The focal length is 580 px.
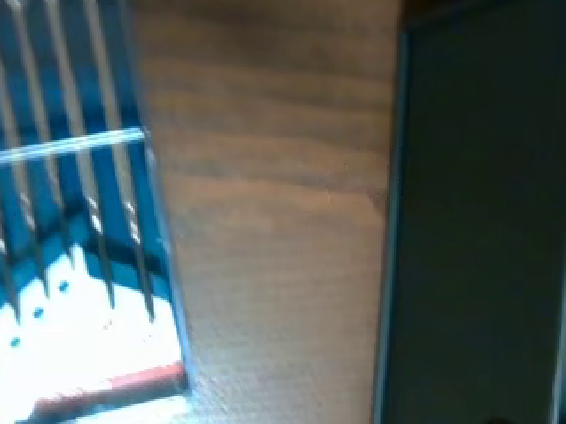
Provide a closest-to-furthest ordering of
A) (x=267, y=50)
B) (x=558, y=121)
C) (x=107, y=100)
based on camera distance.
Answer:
(x=558, y=121)
(x=107, y=100)
(x=267, y=50)

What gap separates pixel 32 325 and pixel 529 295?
0.136m

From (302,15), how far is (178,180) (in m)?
0.065

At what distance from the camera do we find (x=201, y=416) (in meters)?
0.192

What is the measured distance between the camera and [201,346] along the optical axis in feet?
0.621

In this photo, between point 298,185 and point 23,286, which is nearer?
point 23,286

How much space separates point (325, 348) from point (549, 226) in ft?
0.296

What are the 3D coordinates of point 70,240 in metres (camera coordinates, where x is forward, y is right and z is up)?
(0.164, -0.063, -0.008)

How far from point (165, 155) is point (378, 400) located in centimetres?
11.4

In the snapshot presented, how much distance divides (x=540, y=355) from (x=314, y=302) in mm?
77

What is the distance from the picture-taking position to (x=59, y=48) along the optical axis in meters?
0.154

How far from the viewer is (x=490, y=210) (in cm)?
15.6

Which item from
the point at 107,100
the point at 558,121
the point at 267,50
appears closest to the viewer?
the point at 558,121

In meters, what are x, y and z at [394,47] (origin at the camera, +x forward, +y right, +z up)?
(0.198, 0.035, 0.053)

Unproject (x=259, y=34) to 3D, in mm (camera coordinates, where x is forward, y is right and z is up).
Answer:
(184, -8, 55)

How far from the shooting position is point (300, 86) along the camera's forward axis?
0.190 m

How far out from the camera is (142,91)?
0.534 feet

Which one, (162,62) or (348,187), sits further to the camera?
(348,187)

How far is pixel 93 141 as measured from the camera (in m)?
0.160

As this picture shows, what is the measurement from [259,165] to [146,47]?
0.168 feet

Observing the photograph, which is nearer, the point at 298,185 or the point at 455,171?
the point at 455,171

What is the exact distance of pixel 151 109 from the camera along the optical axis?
0.176 meters

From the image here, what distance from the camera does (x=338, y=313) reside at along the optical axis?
20.3 cm
